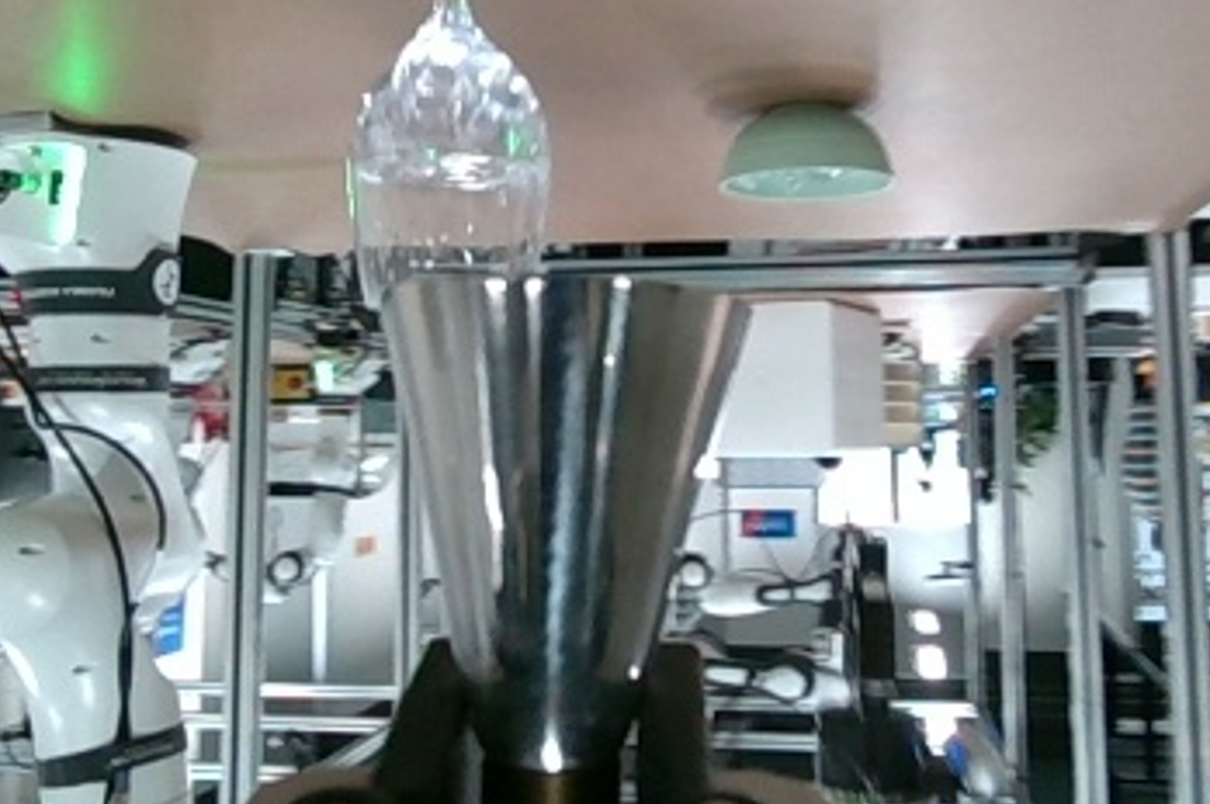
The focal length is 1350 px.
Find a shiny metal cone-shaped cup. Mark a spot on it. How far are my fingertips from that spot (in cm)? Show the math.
Where the fingertips would meet: pixel (557, 769), depth ≈ 16.4 cm
Shiny metal cone-shaped cup: pixel (556, 393), depth ≈ 12.9 cm
Ahead = object depth - fingertip depth = 12.9 - 16.4 = -3.5 cm
Right of the fingertips ≈ 0.2 cm
Down from the fingertips ≈ -5.0 cm
Distance = √(ahead² + right² + down²) = √((-3.5)² + 0.2² + (-5.0)²) = 6.1 cm
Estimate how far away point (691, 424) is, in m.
0.135
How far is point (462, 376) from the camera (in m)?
0.131
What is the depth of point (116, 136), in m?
1.064
